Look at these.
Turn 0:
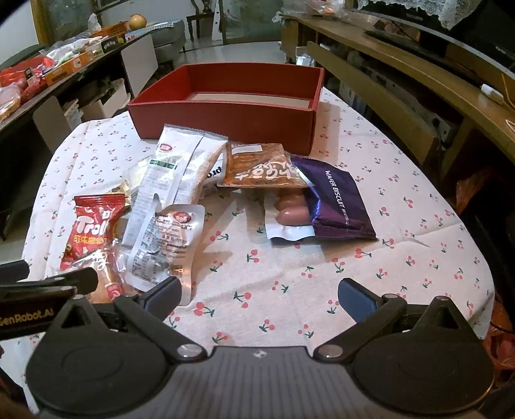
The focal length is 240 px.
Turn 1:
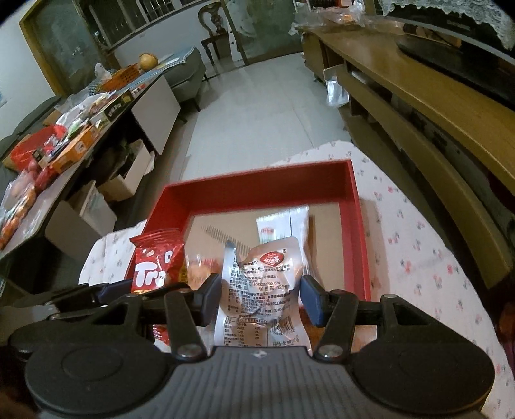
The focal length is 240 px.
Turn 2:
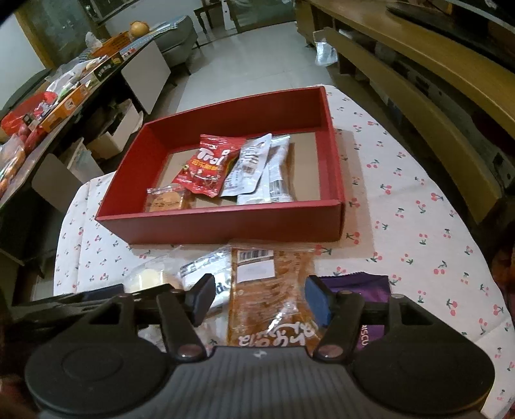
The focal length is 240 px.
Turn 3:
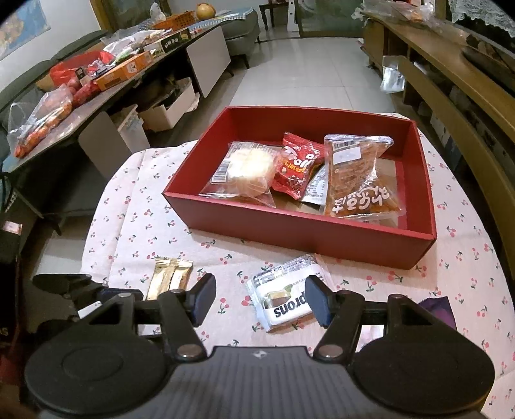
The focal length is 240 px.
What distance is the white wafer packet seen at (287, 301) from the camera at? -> 21.8 cm
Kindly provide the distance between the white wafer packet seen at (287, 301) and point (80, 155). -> 51.9 cm
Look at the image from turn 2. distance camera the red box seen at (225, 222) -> 22.2 cm
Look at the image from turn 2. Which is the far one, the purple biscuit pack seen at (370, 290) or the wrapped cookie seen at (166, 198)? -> the wrapped cookie
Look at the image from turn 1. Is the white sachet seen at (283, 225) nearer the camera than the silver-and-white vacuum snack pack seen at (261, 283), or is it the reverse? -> the silver-and-white vacuum snack pack
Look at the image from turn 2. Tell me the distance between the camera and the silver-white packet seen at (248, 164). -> 27.7 cm
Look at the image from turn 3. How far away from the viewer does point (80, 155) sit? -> 41.2 cm
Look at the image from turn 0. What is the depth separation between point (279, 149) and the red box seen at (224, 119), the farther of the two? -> 4.2 cm
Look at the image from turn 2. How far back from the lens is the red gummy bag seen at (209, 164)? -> 31.2 cm
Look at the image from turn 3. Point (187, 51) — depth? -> 77.0 cm
